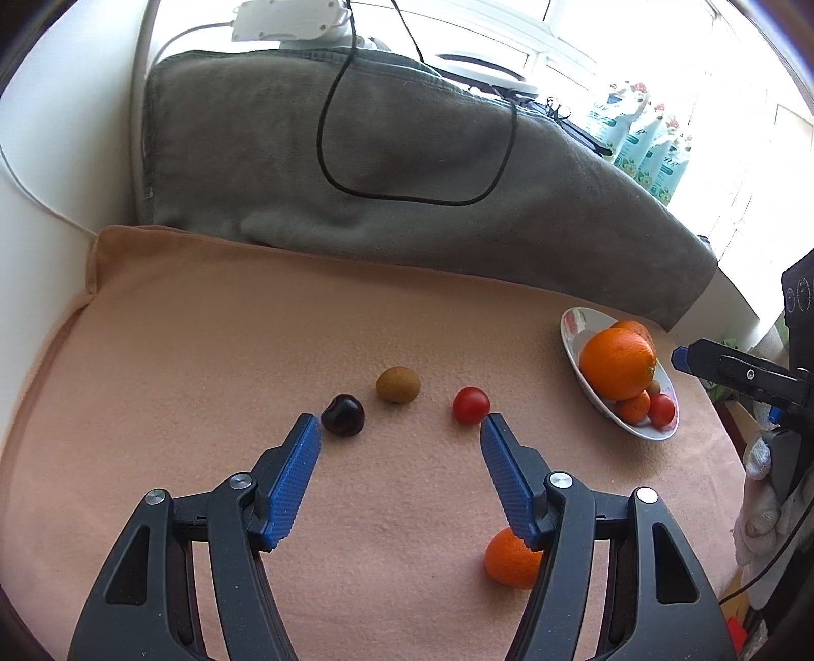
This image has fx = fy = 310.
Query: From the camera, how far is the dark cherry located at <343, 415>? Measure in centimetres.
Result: 17.1
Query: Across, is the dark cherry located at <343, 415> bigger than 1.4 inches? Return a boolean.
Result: False
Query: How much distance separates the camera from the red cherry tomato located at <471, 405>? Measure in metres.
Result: 0.198
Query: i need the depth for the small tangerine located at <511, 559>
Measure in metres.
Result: 0.117
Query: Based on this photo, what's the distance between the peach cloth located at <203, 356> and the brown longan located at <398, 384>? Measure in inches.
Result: 5.4
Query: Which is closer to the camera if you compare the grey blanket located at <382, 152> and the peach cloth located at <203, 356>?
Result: peach cloth
